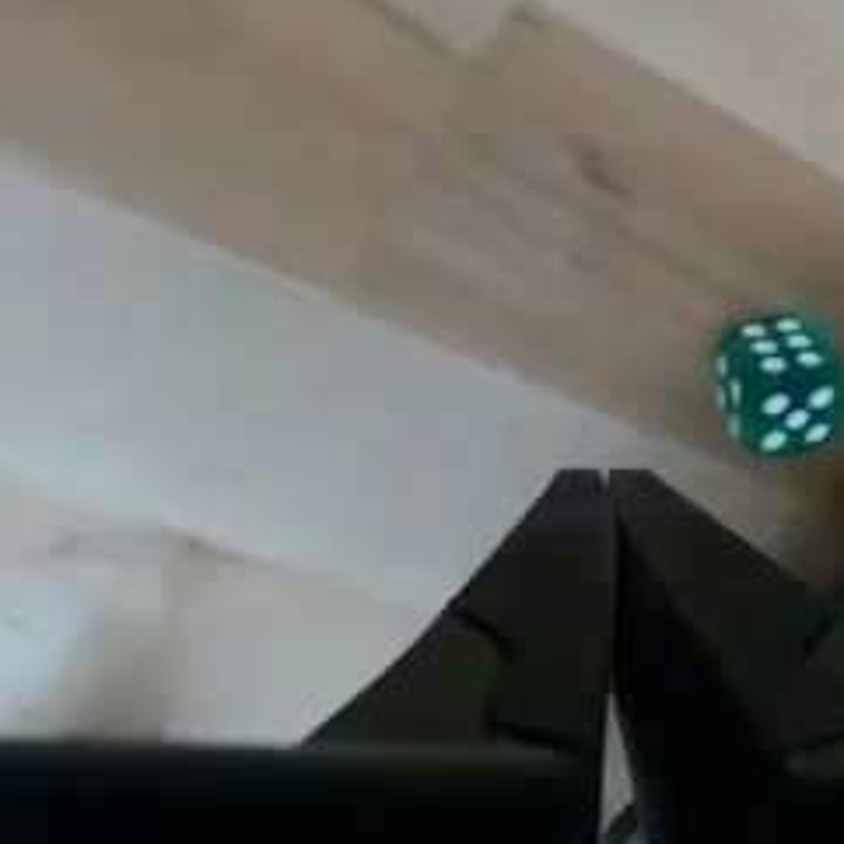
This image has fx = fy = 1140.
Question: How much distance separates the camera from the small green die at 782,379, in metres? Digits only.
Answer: 0.151

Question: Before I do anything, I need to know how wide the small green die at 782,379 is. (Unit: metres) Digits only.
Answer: 0.017

